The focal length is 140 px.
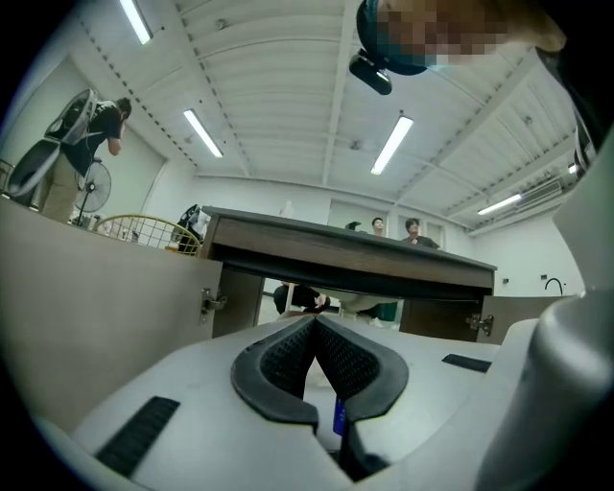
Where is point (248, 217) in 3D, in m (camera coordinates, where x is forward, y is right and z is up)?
(0.220, -0.099, 0.045)

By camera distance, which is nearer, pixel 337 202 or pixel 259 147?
pixel 259 147

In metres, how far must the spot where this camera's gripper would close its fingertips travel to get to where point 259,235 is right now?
0.159

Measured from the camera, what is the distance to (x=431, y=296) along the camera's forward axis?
9.22 inches

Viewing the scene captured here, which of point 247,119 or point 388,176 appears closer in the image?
point 247,119

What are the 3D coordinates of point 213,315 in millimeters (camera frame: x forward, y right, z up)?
(205, -164, -120)

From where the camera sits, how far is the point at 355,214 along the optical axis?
3.396 metres

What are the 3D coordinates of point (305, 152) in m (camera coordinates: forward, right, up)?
(2.519, -0.090, 1.779)

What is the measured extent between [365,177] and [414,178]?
1.058m

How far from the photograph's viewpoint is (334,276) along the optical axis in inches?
9.18

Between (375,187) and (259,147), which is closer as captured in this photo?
(259,147)

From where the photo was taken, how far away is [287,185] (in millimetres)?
3387

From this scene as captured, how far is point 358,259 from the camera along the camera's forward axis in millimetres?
223

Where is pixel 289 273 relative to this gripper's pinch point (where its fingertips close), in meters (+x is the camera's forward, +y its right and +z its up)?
(0.123, -0.042, 0.006)

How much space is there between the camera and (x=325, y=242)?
0.739 feet

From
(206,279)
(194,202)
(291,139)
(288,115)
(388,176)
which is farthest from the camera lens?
(194,202)

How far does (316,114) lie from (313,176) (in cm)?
157.2

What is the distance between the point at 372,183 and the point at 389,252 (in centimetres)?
338.8

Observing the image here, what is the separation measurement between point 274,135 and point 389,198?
2.852 meters

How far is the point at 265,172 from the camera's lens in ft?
10.709

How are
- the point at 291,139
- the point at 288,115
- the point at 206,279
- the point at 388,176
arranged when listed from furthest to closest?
the point at 388,176 > the point at 291,139 > the point at 288,115 > the point at 206,279

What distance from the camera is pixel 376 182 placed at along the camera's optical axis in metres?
2.964

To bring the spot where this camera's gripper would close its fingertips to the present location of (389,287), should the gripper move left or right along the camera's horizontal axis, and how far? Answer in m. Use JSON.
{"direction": "right", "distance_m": 0.132}

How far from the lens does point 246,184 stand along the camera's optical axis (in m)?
3.354

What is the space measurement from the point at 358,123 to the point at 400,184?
5.792ft

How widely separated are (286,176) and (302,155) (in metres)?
0.772

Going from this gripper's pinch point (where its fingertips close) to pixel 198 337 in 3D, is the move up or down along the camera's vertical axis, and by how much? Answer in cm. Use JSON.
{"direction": "down", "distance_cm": 8.8}
